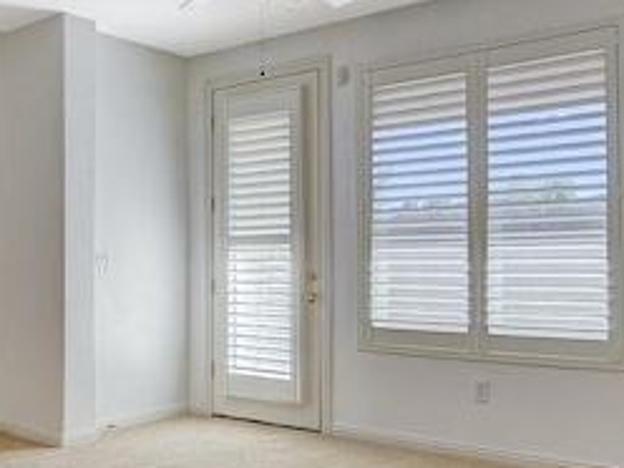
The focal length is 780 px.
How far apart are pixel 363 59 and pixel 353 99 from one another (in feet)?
0.87

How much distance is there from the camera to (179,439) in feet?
16.5

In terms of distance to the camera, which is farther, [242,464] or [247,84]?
[247,84]

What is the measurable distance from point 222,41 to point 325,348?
233 cm

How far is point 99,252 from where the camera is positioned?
17.2ft

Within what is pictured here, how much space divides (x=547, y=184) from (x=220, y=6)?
86.1 inches

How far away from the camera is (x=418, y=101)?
5078mm

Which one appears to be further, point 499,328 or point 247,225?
point 247,225

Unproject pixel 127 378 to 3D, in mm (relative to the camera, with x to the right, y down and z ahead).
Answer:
(-1332, 1042, 5418)

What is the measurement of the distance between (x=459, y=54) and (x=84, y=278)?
268 centimetres

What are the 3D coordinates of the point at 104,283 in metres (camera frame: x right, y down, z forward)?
(-1.46, 0.34, 5.27)

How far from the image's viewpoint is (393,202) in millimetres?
5146

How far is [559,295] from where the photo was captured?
460 cm

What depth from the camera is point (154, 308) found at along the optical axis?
5676 mm

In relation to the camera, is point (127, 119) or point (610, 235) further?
point (127, 119)

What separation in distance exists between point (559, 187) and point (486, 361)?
106 centimetres

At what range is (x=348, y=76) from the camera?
5.34m

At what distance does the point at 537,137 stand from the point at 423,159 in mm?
662

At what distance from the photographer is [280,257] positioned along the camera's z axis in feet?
18.2

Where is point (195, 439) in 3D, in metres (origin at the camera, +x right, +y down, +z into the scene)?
(-0.78, 1.35, 5.05)

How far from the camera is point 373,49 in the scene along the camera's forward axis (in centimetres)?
526
